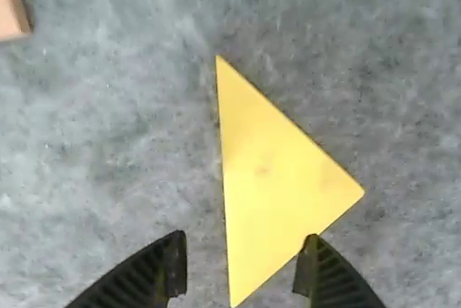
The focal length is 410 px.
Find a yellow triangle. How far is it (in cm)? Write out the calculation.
Pixel: (287, 190)
Opposite edges: (224, 181), (347, 174)
Size in the image = sqrt((347 - 224)^2 + (181 - 174)^2) = 123 px
Real size ≈ 4.6 cm
Distance from the camera = focal length * real size / size in the image = 410 * 4.6 / 123 = 15.3 cm
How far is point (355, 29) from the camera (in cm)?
13.4
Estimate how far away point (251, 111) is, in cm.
14.4
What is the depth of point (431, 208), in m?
0.16
